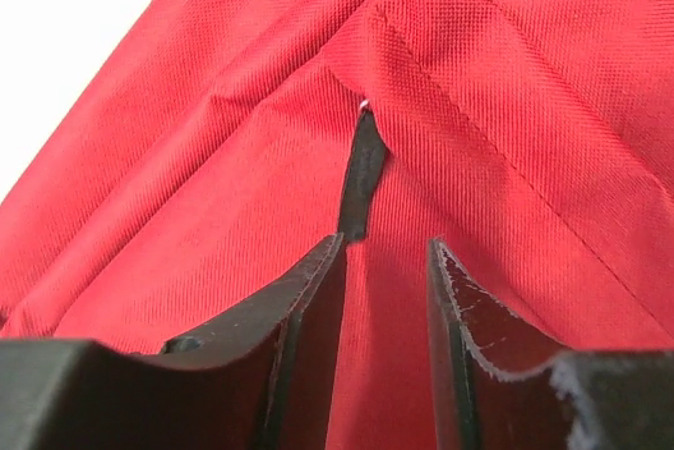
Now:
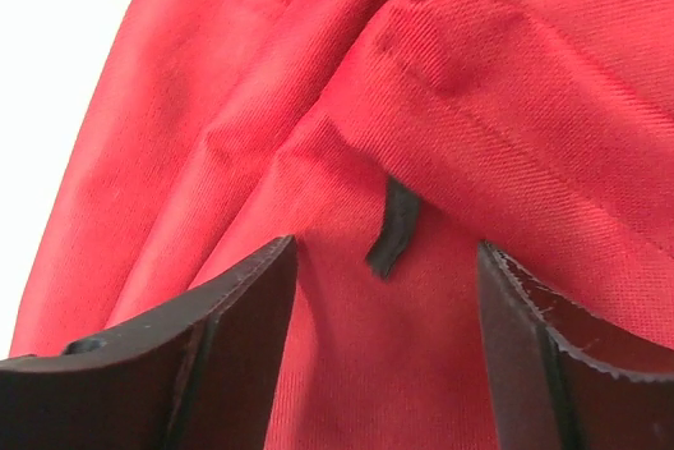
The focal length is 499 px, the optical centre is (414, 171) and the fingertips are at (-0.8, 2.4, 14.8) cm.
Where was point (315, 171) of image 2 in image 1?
[291, 125]
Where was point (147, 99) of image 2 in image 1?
[177, 43]
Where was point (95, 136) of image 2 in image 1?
[122, 65]
